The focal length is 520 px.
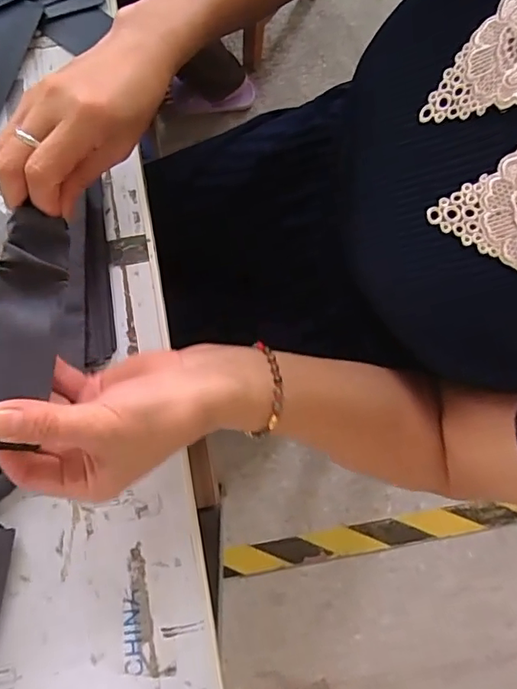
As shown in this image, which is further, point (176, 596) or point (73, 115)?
point (176, 596)

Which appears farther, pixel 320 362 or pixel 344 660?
pixel 344 660

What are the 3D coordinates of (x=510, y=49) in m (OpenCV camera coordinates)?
(0.120, -0.142, 0.234)

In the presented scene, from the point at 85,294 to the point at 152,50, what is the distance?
18.4 centimetres

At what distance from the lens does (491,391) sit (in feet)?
1.133

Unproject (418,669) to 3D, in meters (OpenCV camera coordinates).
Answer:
(0.312, 0.626, 1.229)

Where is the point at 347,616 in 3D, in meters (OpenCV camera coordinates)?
(0.171, 0.530, 1.209)

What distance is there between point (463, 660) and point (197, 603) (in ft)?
3.399

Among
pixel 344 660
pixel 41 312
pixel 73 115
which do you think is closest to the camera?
pixel 73 115

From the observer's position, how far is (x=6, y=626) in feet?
1.295

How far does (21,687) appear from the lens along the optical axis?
0.395 meters

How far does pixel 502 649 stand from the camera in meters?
1.235

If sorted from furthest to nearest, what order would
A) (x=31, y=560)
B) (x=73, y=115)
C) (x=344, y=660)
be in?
(x=344, y=660), (x=31, y=560), (x=73, y=115)

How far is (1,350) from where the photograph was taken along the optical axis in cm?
28.2

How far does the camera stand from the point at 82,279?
1.237 ft

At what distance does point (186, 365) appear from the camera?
1.073 feet

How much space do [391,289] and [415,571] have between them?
3.181ft

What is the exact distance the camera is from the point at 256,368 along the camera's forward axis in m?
0.345

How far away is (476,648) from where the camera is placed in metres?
1.234

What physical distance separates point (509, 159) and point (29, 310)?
0.863ft

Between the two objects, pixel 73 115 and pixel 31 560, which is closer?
pixel 73 115

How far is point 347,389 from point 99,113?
0.246m

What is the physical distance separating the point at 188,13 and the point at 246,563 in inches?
42.46
